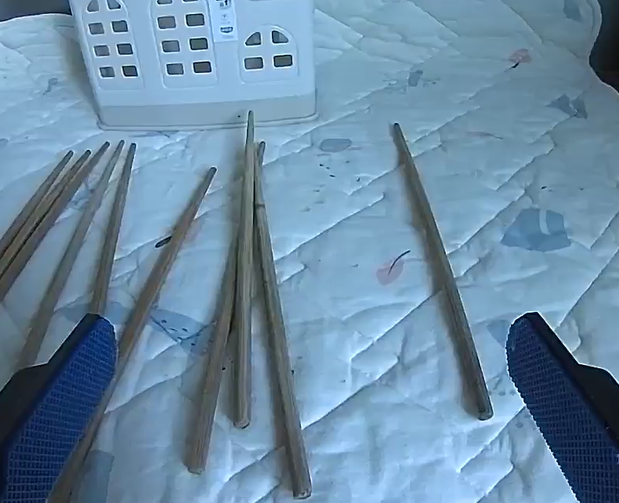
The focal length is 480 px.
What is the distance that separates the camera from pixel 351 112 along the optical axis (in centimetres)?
38.1

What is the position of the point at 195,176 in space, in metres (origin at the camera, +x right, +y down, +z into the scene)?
(-0.080, -0.051, 0.328)

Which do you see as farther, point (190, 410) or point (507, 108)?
point (507, 108)

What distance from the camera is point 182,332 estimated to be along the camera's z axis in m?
0.236

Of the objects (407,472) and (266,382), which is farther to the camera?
(266,382)

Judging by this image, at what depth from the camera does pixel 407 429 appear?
0.637ft

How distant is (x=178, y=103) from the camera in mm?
359

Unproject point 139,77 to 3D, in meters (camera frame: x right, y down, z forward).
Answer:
(-0.135, -0.134, 0.345)

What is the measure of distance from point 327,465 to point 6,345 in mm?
182

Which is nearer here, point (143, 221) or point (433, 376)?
point (433, 376)

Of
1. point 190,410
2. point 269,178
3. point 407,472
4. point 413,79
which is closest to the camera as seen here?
point 407,472

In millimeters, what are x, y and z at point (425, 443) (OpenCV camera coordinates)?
(48, 82, 189)

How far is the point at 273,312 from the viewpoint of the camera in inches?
9.34

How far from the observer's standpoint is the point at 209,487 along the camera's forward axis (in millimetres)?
180

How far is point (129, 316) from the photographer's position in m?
0.243

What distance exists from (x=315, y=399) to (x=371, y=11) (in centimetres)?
37.5

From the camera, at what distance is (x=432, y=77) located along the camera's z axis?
16.63 inches

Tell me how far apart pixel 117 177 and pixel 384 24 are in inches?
11.55

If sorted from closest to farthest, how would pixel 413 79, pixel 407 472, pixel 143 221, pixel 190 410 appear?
pixel 407 472, pixel 190 410, pixel 143 221, pixel 413 79

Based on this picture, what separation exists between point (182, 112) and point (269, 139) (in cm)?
7.6

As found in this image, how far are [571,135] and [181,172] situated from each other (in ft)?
1.008

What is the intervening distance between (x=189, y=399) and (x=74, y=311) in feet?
0.292

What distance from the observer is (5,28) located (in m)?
0.443
